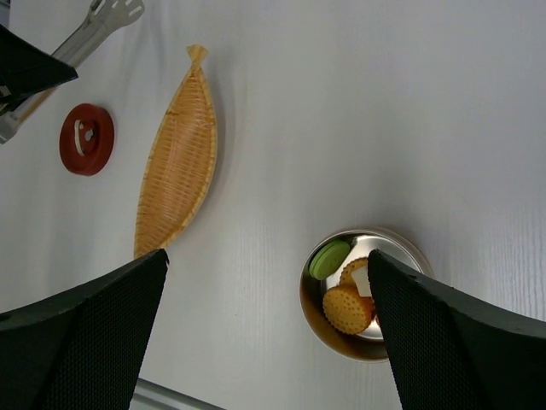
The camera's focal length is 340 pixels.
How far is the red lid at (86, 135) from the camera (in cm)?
53.2
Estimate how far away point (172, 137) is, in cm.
43.4
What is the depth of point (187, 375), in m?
0.43
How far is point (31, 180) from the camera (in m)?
0.63
